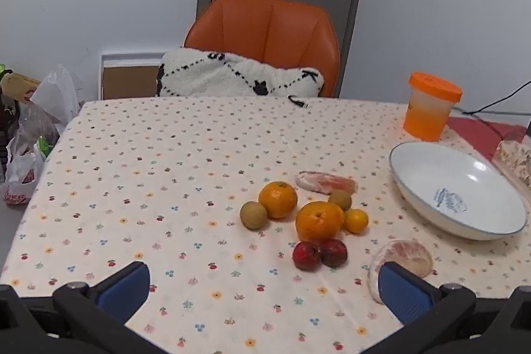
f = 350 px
- Turning the picture 90 degrees anticlockwise into portrait, which half would hold the orange-lidded tub located at (433,97), the top or bottom? Answer in JSON.
- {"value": "top"}
- To make the centring error on the white bowl located at (454,189) worse, should the camera be rotated right or left? Answer in JSON.
- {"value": "left"}
